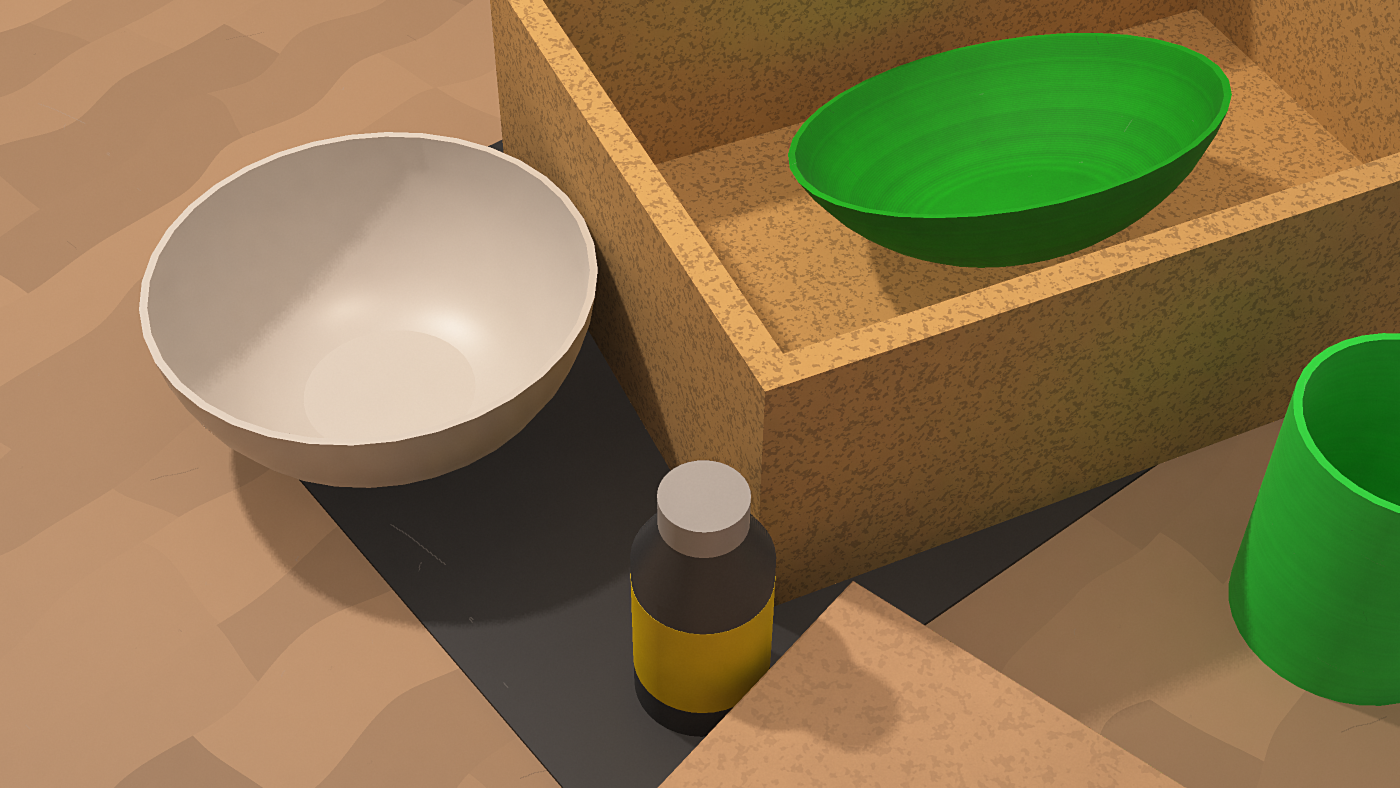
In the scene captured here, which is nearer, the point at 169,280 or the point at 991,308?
the point at 991,308

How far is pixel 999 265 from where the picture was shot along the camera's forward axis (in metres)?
0.744

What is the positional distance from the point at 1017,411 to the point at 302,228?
31.0cm

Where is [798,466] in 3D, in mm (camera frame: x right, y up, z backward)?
(34, -25, -642)

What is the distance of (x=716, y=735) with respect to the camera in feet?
2.030

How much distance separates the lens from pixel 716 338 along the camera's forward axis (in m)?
0.636

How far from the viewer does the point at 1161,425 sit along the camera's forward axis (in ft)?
2.381

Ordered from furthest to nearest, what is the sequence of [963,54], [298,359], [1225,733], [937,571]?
[963,54] > [298,359] > [937,571] > [1225,733]

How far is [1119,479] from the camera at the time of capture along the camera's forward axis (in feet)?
2.426

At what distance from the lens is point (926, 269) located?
81.7 cm

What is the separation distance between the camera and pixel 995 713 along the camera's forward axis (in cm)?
62.5

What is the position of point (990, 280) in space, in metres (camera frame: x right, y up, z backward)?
(0.126, 0.049, -0.813)

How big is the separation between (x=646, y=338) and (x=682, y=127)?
0.173m

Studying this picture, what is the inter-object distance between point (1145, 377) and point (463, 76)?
0.386 metres

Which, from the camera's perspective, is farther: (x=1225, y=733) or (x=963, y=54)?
(x=963, y=54)

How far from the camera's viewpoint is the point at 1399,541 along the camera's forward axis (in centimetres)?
60.6

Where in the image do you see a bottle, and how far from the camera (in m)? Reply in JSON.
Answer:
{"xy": [700, 598], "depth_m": 0.604}

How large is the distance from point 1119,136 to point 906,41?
0.120 metres
